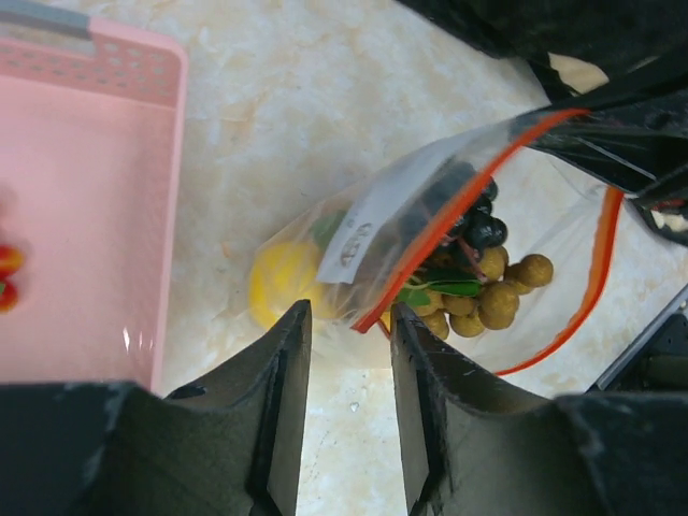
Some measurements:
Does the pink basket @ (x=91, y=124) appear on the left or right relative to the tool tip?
Left, no doubt.

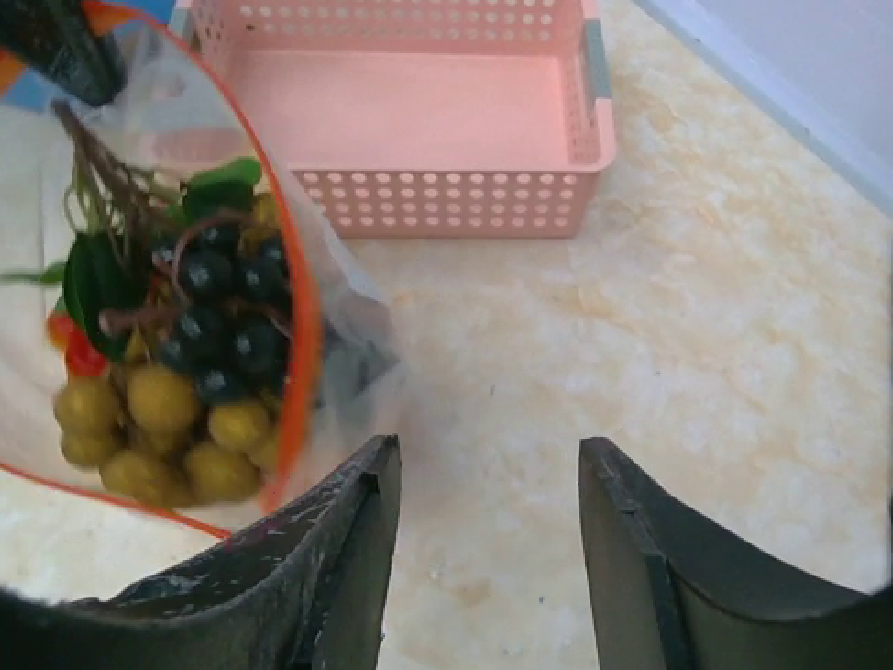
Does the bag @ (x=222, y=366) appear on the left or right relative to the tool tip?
Left, no doubt.

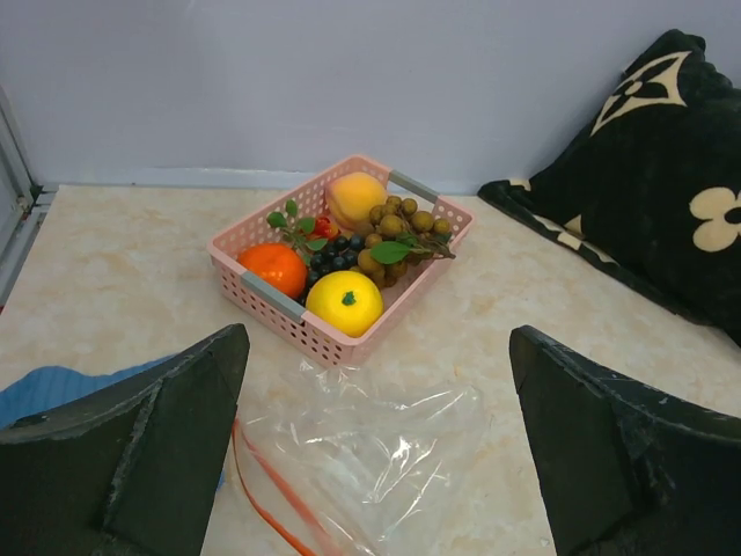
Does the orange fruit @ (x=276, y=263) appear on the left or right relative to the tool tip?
Left, no doubt.

